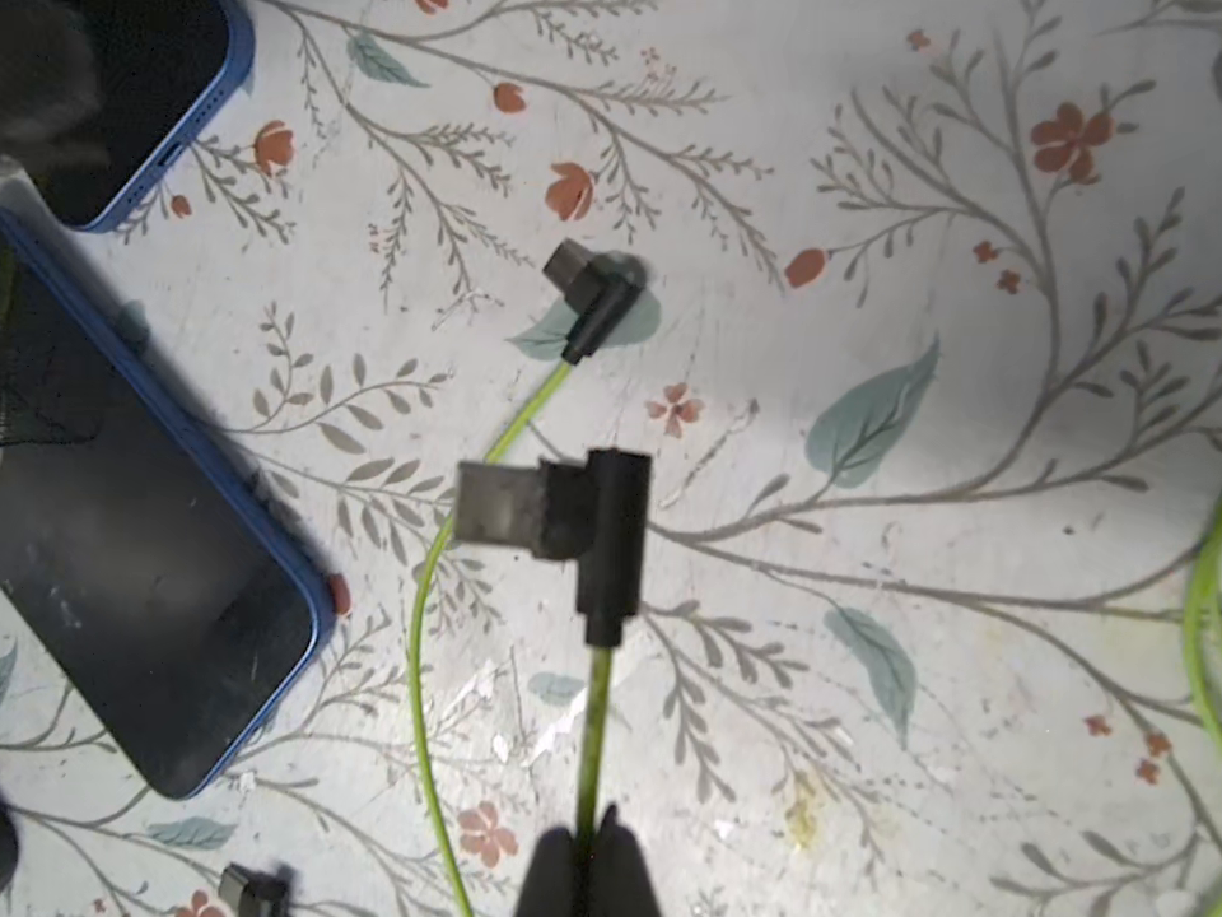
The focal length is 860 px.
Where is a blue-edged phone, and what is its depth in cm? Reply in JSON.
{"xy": [105, 511], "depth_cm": 21.5}
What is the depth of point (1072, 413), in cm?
15.7
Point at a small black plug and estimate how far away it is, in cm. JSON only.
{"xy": [597, 283], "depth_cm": 18.1}
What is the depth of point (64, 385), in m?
0.22
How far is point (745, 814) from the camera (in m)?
0.18
